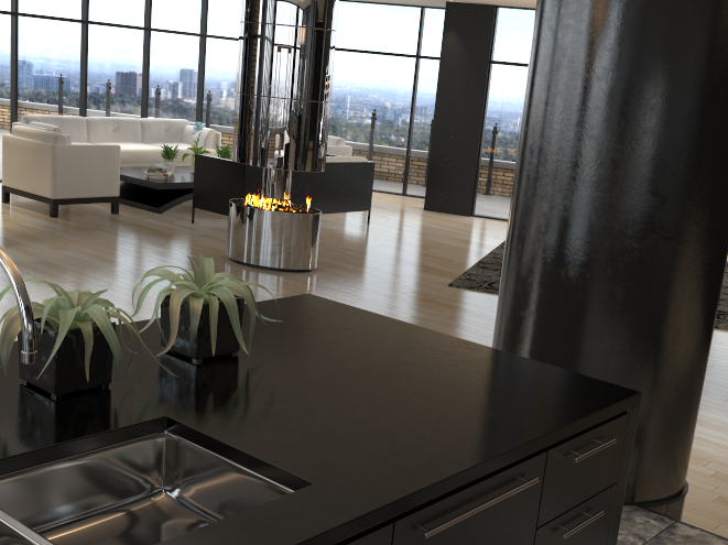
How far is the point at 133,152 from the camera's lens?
12.5m

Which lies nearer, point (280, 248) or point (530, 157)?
point (530, 157)

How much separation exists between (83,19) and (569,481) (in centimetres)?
1186

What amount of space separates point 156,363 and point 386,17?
12.7m

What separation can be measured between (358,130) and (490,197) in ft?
8.88

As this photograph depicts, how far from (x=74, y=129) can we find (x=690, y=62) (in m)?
10.3

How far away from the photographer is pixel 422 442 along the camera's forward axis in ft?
6.51

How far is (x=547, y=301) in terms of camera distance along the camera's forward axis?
3694 mm

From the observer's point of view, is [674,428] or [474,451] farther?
[674,428]

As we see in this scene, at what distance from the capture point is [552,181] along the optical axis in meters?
3.63

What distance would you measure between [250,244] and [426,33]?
6.75m

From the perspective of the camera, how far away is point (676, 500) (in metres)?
3.93

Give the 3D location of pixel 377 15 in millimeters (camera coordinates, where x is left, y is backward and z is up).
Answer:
(-196, -14394, 3747)

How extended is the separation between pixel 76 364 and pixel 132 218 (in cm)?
869

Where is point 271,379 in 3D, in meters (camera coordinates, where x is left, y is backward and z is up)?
(0.22, -2.29, -0.25)

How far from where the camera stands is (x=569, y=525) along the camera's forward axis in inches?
90.1

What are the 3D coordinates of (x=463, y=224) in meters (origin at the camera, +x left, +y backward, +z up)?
(-1.26, -12.39, 0.61)

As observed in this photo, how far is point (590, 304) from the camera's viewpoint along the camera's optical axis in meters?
3.64

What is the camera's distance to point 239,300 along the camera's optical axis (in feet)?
7.95

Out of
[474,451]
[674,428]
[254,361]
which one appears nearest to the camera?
[474,451]

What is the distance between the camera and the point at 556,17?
3.56 metres

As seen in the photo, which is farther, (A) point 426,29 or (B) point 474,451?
(A) point 426,29

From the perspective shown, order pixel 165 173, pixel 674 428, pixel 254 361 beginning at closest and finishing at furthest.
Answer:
pixel 254 361
pixel 674 428
pixel 165 173
